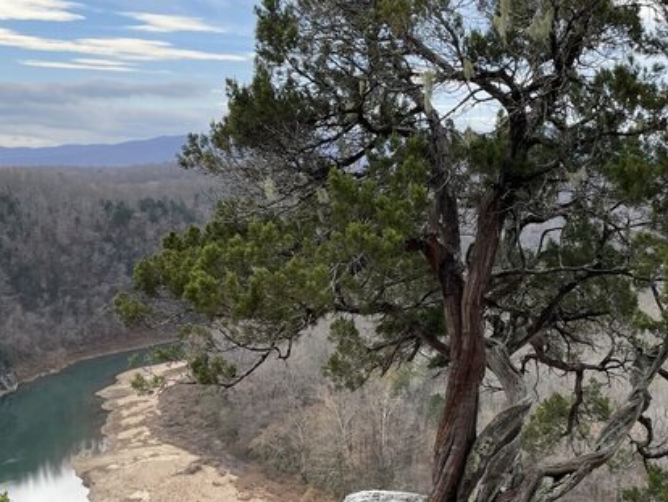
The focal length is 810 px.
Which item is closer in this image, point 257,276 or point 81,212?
point 257,276

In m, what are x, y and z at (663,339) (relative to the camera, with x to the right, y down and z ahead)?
(2.90, 0.77, 6.83)

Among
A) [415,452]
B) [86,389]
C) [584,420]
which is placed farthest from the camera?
[86,389]

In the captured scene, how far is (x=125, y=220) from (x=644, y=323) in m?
76.9

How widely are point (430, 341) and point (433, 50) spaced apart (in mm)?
2992

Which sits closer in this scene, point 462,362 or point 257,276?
point 257,276

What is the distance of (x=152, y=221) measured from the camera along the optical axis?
81097 millimetres

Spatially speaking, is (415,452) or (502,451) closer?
(502,451)

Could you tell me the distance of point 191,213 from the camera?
8190 cm

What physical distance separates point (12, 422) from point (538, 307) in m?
42.4

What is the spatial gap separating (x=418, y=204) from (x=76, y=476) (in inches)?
1237

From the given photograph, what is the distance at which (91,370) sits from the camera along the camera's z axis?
187 ft

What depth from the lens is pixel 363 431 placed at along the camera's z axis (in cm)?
3202

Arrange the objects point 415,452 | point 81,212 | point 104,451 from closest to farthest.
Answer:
1. point 415,452
2. point 104,451
3. point 81,212

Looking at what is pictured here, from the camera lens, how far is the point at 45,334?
64.8 meters

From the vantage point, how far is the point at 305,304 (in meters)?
5.93

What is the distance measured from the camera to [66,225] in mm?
80045

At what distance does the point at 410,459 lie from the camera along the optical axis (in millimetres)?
29883

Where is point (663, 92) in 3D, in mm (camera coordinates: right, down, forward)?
(2701, -1293, 6521)

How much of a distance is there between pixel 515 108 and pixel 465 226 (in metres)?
1.72

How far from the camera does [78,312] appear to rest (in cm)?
6780

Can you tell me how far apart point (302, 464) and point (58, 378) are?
29621mm

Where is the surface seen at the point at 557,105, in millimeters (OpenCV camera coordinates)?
(1951, -1259, 7016)
